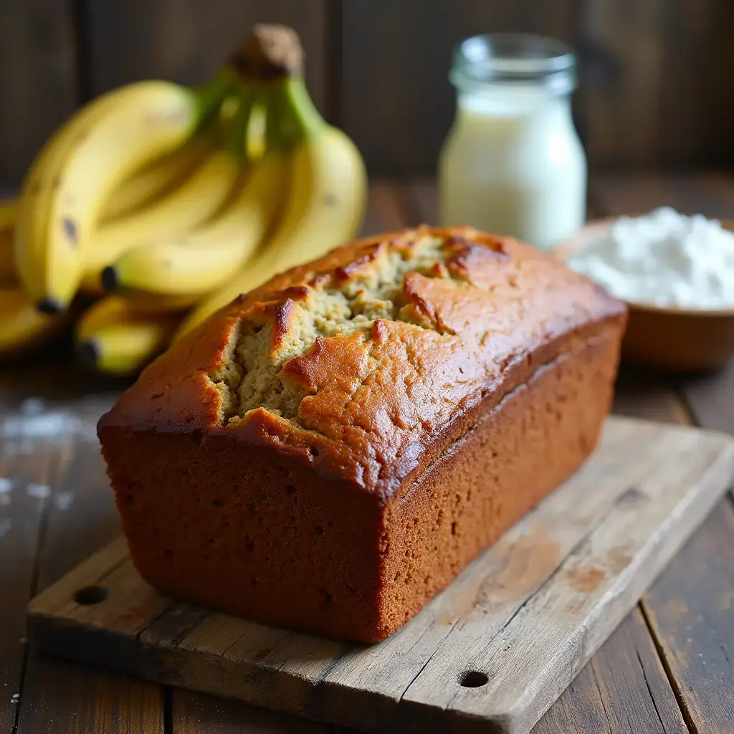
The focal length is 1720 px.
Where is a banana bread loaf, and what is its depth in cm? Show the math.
Position in the image: (363, 429)
Edges: (131, 543), (616, 301)
Size in pixels = √((616 - 131)² + (543 - 301)²) = 542 px
Physical size ≈ 20.8 cm
Depth = focal length · physical size / size in pixels = 1720 · 20.8 / 542 = 66.0 cm
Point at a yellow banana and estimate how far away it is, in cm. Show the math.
Position in the image: (307, 201)
Edges: (178, 337), (338, 130)
Size in pixels = √((338 - 178)² + (337 - 130)²) = 262 px
Physical size ≈ 13.6 cm
Depth = focal length · physical size / size in pixels = 1720 · 13.6 / 262 = 89.3 cm
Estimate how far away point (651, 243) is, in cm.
86.3
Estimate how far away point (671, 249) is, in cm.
85.5
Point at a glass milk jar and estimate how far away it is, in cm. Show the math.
Position in the image: (513, 141)
Edges: (509, 34), (519, 238)
Size in pixels = √((519 - 509)² + (238 - 34)²) = 204 px
Physical size ≈ 10.8 cm
Depth = focal length · physical size / size in pixels = 1720 · 10.8 / 204 = 91.1 cm
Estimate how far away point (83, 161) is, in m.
0.868
